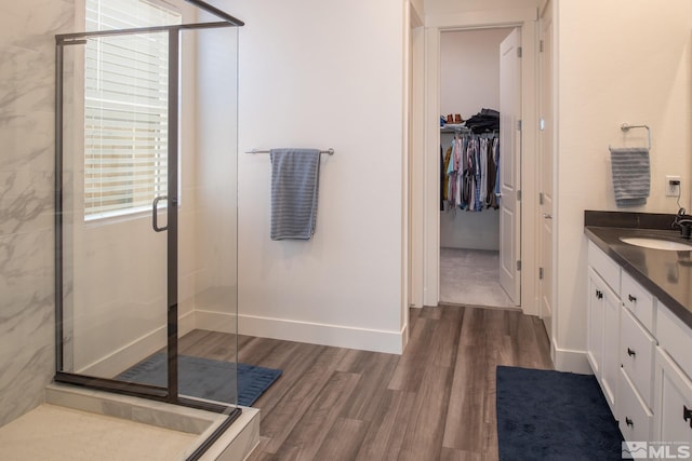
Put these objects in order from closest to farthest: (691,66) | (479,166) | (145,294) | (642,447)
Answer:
(642,447)
(145,294)
(691,66)
(479,166)

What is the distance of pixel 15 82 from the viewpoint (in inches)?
73.8

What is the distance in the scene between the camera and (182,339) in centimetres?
207

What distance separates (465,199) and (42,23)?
5227mm

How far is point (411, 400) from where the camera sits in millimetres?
2557

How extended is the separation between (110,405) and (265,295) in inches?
59.7

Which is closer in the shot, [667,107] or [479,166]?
[667,107]

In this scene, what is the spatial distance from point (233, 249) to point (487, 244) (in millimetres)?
5524

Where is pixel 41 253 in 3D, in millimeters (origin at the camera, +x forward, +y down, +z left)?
(2080, 98, 1309)

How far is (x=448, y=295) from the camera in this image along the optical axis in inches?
186

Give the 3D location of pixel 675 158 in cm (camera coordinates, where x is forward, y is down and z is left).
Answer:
(263, -39, -179)

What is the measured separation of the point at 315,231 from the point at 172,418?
1624mm

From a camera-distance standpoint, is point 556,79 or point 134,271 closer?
point 134,271

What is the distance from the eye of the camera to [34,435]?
6.32 ft

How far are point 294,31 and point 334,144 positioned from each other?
0.82 metres

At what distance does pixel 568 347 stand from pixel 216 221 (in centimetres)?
216

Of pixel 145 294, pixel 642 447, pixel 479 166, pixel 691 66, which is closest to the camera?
pixel 642 447

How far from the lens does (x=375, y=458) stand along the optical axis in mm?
2027

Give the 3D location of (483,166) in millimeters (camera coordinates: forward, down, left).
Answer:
(6246, -824, -1781)

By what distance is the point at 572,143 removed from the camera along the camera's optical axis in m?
2.77

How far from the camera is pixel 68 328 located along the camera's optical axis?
2.21m

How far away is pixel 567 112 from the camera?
277 centimetres

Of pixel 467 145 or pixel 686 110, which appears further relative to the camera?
pixel 467 145
